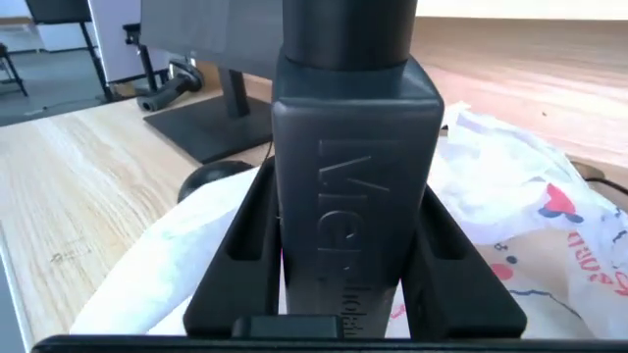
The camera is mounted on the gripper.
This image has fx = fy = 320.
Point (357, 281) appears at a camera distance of 93 mm.
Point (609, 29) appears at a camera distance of 313 mm.
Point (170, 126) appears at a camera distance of 511 mm.
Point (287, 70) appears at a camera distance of 70 mm.
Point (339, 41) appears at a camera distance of 65 mm.
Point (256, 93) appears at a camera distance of 621 mm.
